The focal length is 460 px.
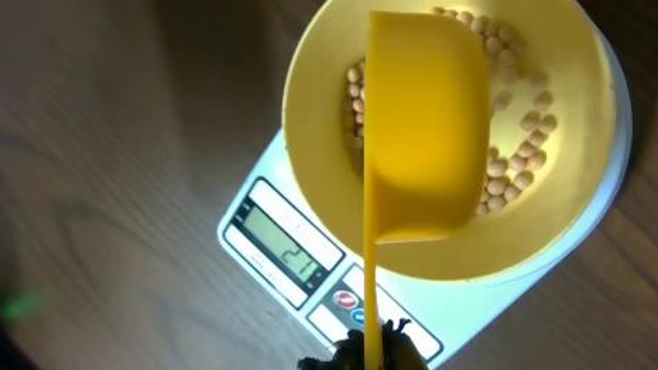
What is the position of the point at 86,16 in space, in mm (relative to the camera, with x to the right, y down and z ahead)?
(-158, -110, 316)

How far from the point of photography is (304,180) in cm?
18.9

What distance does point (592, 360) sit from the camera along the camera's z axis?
232 millimetres

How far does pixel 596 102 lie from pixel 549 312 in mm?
137

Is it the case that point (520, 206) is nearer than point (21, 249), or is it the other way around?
point (520, 206)

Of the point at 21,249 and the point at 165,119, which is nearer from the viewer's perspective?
the point at 165,119

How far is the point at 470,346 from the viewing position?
25.7 cm

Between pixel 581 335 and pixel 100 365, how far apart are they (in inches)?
14.16

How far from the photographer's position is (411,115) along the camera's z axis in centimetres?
10.2

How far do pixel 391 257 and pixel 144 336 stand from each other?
251 mm

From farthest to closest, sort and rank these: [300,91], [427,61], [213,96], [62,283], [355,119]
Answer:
[62,283] → [213,96] → [355,119] → [300,91] → [427,61]

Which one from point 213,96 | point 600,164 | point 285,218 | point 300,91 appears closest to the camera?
point 600,164

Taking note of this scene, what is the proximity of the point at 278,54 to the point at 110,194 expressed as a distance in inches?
6.54

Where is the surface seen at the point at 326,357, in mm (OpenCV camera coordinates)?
(-1, 113, 295)

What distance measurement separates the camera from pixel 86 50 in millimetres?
321

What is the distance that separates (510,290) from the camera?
221mm

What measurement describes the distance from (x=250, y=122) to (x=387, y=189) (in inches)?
7.73

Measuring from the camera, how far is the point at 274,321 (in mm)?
305

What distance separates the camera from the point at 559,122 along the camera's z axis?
18.1 centimetres

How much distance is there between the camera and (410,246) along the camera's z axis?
192 millimetres

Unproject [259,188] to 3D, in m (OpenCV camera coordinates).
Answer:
(-0.040, 0.002, 0.268)

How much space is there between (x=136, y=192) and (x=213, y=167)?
0.069 m

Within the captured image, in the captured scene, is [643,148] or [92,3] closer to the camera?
[643,148]
